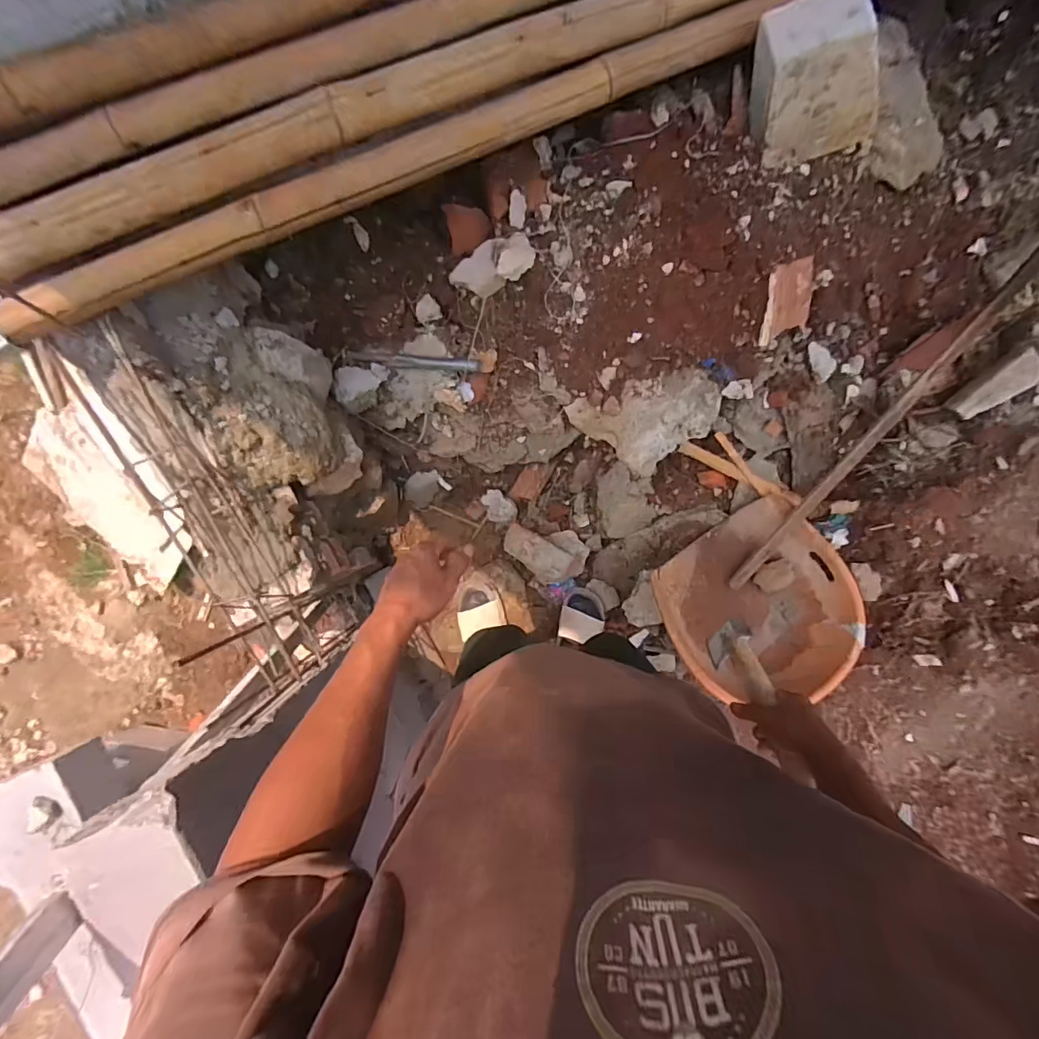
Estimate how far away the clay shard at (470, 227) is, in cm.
93.9
